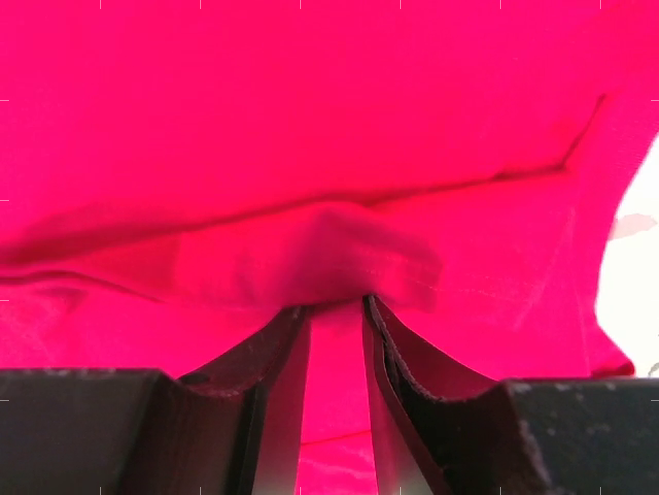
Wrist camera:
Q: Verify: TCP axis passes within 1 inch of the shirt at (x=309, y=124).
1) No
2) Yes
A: 1) No
